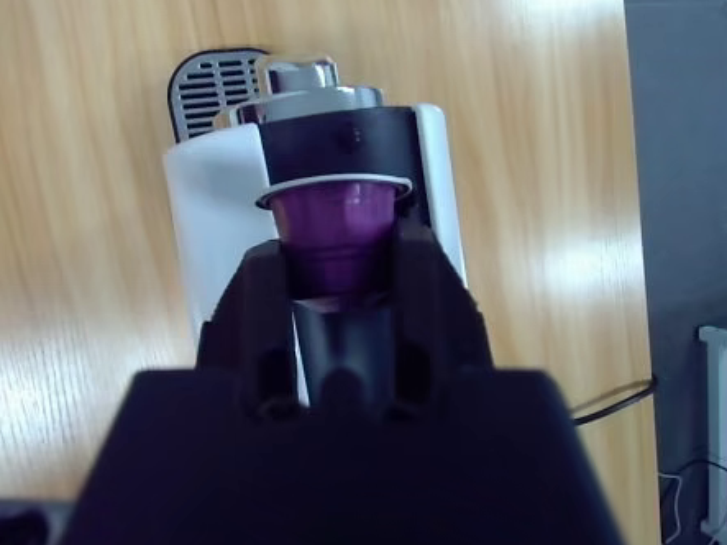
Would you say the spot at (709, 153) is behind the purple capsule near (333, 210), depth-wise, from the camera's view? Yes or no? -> Yes.
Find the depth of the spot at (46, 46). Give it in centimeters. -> 28.5 centimeters.
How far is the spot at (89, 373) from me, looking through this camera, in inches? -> 12.5 inches.
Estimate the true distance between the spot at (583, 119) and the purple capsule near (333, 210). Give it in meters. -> 0.409 meters.
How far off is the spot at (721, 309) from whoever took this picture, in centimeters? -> 166.4 centimeters.
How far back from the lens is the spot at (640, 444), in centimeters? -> 51.5 centimeters.
